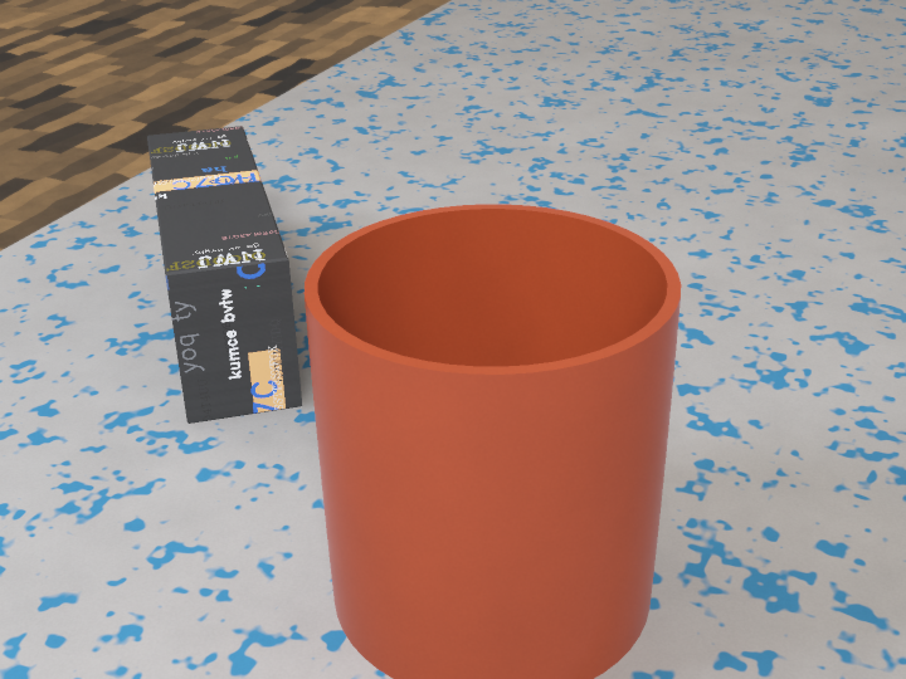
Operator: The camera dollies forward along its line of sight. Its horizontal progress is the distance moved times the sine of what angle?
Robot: 60°.
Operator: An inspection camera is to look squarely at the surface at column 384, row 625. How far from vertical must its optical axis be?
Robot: 89°.
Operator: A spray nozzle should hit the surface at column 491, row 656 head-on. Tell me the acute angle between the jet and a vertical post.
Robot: 89°.
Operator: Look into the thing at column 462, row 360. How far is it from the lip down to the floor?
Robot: 10 cm.
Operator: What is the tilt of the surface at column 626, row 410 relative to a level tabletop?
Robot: 90°.
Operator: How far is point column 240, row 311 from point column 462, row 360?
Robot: 9 cm.
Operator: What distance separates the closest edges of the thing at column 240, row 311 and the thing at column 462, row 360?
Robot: 7 cm.
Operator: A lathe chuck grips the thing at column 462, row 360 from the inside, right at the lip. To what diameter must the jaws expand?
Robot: 9 cm.
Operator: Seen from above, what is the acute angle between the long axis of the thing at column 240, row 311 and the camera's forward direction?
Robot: 14°.
